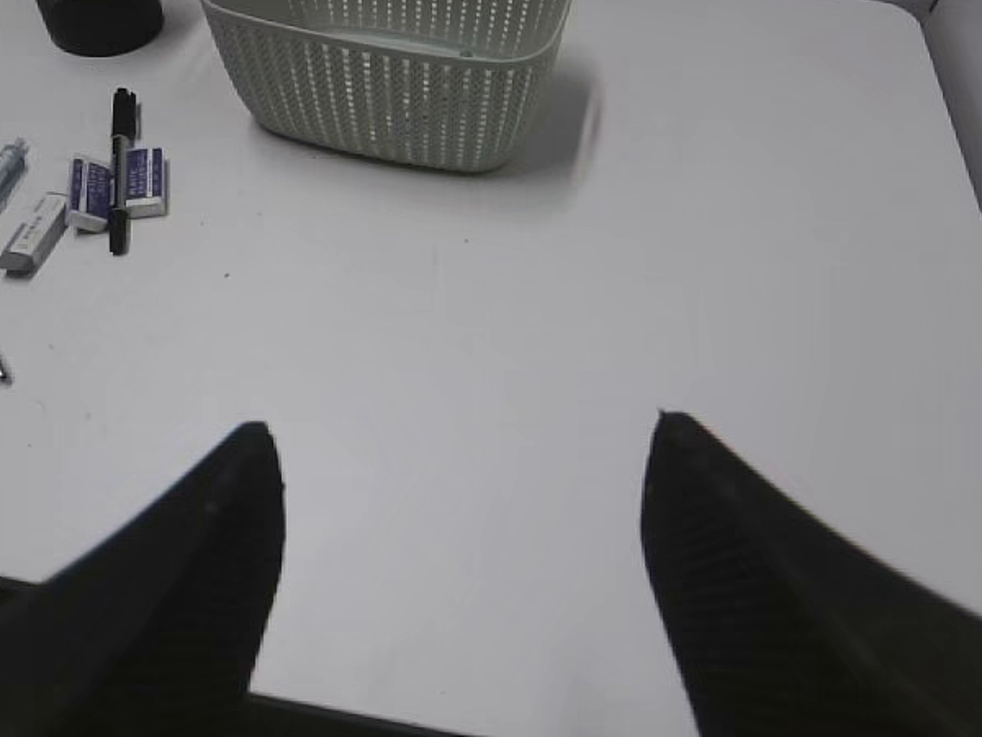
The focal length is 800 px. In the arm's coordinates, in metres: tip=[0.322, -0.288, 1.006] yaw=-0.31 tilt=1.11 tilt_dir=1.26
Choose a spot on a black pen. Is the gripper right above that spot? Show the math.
Black pen: at (117, 166)
Spot straight below the gripper: below the picture
Offset right in the picture ≈ -0.198 m
Offset up in the picture ≈ 0.313 m
Picture right, in the arm's axes = (cos(yaw), sin(yaw)) = (cos(-0.31), sin(-0.31)) = (0.952, -0.305)
Picture up, in the arm's axes = (-sin(yaw), cos(yaw)) = (0.305, 0.952)
Move = offset right · picture right + offset up · picture up = -0.198 · (0.952, -0.305) + 0.313 · (0.305, 0.952) = (-0.093, 0.358) m
Goal = tip + move = (0.322, -0.288) + (-0.093, 0.358) = (0.229, 0.070) m
Distance to move = √((-0.093)² + 0.358²) = 0.370 m
Lined up (within 0.02 m)? 0.370 ≥ 0.02, so no
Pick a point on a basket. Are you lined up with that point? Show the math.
Basket: at (391, 51)
Spot straight below the gripper: below the picture
Offset right in the picture ≈ -0.033 m
Offset up in the picture ≈ 0.313 m
Picture right, in the arm's axes = (cos(yaw), sin(yaw)) = (cos(-0.31), sin(-0.31)) = (0.952, -0.305)
Picture up, in the arm's axes = (-sin(yaw), cos(yaw)) = (0.305, 0.952)
Move = offset right · picture right + offset up · picture up = -0.033 · (0.952, -0.305) + 0.313 · (0.305, 0.952) = (0.064, 0.308) m
Goal = tip + move = (0.322, -0.288) + (0.064, 0.308) = (0.386, 0.020) m
Distance to move = √(0.064² + 0.308²) = 0.315 m
Lined up (within 0.02 m)? 0.315 ≥ 0.02, so no
